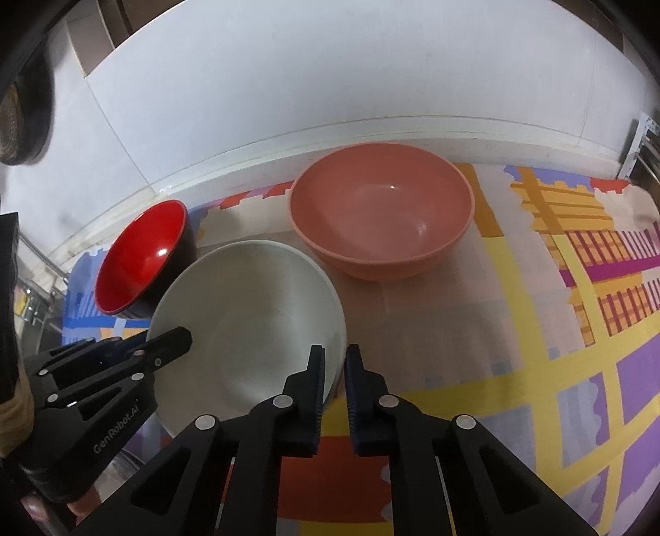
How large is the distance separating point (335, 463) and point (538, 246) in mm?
232

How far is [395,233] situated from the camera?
18.4 cm

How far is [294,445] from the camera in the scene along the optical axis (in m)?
0.065

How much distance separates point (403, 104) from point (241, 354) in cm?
25.3

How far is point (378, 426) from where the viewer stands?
0.233ft

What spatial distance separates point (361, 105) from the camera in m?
0.192

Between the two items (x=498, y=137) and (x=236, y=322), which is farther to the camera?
(x=498, y=137)

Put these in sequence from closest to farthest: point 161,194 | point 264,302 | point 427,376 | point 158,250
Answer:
1. point 427,376
2. point 264,302
3. point 158,250
4. point 161,194

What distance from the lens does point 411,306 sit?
0.547ft

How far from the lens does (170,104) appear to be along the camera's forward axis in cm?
16.0

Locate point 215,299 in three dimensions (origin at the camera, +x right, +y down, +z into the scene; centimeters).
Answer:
(-8.0, 1.0, 15.9)

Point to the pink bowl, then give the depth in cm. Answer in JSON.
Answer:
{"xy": [381, 210], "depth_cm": 19.5}

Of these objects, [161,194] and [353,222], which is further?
[161,194]

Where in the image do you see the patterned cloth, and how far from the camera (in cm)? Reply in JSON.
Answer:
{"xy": [535, 351], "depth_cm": 13.1}

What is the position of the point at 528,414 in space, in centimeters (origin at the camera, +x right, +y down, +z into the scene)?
(12.5, 8.4, 11.1)

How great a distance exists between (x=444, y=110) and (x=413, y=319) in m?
0.204

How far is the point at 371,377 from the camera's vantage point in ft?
0.304

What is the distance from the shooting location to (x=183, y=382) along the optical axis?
13.3 cm

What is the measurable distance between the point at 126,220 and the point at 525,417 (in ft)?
1.544
